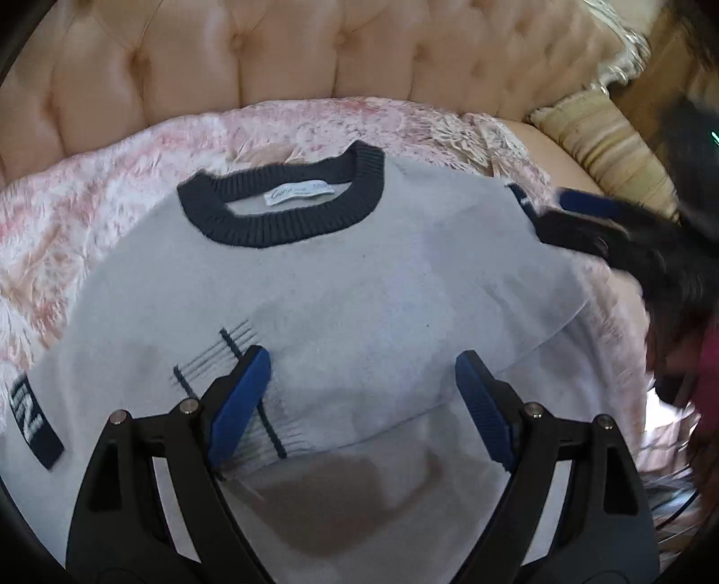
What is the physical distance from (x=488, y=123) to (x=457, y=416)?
0.47 metres

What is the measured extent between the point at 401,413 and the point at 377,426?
0.040 ft

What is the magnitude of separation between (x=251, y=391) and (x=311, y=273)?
66 mm

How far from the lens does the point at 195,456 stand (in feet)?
0.17

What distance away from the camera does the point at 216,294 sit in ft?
0.40

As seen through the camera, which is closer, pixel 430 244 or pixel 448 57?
pixel 430 244

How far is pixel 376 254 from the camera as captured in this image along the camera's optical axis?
14.9 centimetres

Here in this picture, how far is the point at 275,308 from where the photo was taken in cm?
12.2

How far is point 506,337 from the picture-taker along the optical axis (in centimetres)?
13.9

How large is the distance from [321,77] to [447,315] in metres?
0.33

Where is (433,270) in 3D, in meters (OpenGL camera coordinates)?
(0.040, 0.008, -0.151)

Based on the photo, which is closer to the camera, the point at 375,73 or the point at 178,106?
the point at 178,106

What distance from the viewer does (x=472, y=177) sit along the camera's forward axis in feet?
0.66

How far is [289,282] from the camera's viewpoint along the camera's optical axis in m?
0.13

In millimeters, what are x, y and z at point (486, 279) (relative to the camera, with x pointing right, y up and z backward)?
(73, 3, -153)

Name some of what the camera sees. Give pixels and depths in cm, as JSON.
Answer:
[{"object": "sofa", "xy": [270, 53], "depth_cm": 22.5}]

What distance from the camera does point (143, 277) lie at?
11.8 centimetres

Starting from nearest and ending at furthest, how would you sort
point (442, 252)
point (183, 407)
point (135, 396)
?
point (183, 407) < point (135, 396) < point (442, 252)
